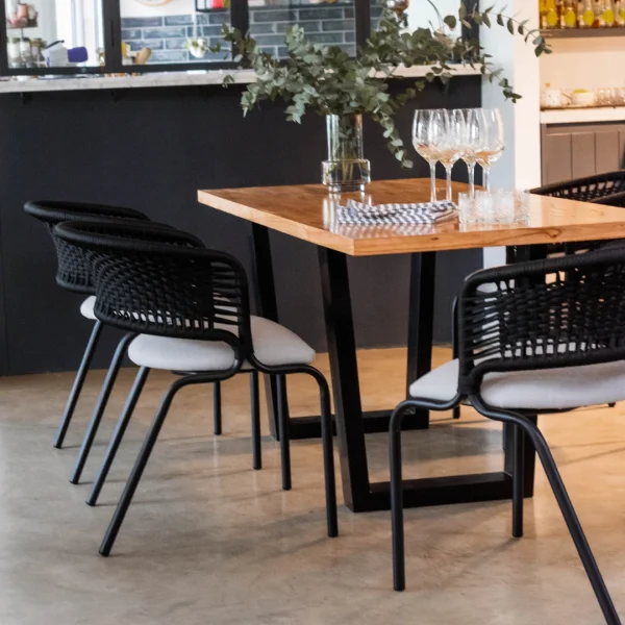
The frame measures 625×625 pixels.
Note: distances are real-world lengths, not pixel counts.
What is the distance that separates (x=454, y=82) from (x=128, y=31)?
1.44 m

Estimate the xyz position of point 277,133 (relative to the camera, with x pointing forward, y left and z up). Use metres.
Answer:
(7.78, 0.15, 0.76)

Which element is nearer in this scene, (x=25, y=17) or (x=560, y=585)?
(x=560, y=585)

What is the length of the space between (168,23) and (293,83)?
2502mm

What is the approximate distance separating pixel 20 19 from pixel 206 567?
3.92 m

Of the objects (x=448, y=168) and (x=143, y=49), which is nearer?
(x=448, y=168)

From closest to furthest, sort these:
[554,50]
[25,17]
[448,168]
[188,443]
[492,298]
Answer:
1. [492,298]
2. [448,168]
3. [188,443]
4. [25,17]
5. [554,50]

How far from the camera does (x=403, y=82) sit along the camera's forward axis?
7929 millimetres

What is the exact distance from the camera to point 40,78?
752cm

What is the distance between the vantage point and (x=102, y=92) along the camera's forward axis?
7.53m

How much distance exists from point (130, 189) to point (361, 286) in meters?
1.12

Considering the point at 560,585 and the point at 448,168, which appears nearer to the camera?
the point at 560,585

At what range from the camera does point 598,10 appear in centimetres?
908

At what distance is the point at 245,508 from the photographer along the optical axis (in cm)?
489

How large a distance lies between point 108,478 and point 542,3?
443 cm

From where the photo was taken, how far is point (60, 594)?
4.06m

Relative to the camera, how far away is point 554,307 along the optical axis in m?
3.50

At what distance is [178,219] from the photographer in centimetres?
776

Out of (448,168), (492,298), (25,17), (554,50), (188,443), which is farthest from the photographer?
(554,50)

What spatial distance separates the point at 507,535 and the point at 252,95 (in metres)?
1.68

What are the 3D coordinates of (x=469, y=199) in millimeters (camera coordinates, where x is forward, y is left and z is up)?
(4508, -388, 279)

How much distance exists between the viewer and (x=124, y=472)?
5.46 metres

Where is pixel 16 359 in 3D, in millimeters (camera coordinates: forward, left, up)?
(7678, 1248, -200)
